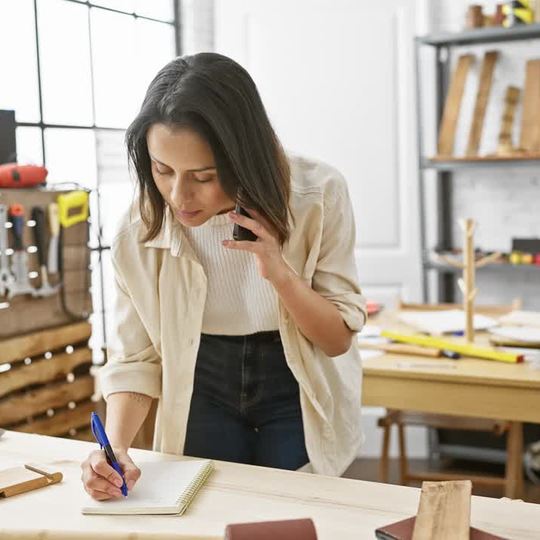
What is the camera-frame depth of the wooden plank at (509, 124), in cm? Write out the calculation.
Edges: (512, 86), (504, 156)
Actual size across the view ~ 36.6 cm
Apparent size = sqrt((512 - 504)**2 + (156 - 86)**2) = 70 px
Focal length ~ 840 px
Depth = focal length * actual size / apparent size = 840 * 36.6 / 70 = 439.2 cm
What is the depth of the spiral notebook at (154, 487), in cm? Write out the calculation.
Edges: (81, 511), (212, 463)
Actual size across the view ~ 22.4 cm
Apparent size = sqrt((212 - 81)**2 + (511 - 463)**2) = 140 px
Depth = focal length * actual size / apparent size = 840 * 22.4 / 140 = 134.4 cm
